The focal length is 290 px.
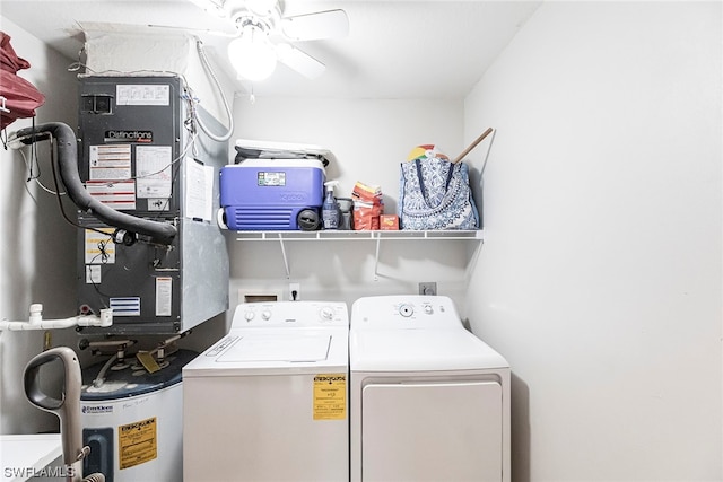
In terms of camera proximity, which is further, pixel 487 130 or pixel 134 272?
pixel 487 130

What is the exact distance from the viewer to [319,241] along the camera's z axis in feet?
6.61

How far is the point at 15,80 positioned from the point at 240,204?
0.95 meters

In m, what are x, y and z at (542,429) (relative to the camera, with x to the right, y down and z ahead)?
(0.78, 0.81, 1.23)

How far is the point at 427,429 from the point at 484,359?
1.28 ft

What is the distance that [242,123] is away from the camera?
2.01m

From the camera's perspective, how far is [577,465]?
1041 mm

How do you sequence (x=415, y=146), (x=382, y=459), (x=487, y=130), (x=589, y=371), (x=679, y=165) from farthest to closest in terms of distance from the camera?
(x=415, y=146) > (x=487, y=130) > (x=382, y=459) > (x=589, y=371) > (x=679, y=165)

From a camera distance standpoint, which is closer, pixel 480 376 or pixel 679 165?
pixel 679 165

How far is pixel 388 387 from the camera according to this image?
1.24 metres

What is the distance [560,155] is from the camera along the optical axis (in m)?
1.13

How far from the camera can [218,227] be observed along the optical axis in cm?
175

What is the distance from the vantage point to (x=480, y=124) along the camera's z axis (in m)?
1.82

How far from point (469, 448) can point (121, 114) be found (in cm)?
219

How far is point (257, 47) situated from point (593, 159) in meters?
1.33

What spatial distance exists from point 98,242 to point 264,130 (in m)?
1.17

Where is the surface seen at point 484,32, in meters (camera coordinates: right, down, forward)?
(0.60, -1.02, 1.40)

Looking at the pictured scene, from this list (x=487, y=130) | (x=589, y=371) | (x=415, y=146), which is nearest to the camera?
(x=589, y=371)

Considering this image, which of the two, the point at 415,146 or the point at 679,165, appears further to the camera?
the point at 415,146

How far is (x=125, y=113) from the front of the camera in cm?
135

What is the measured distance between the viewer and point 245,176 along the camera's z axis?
67.4 inches

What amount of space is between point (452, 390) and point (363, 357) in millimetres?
410

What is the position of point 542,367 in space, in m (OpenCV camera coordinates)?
(0.78, 0.54, 1.23)
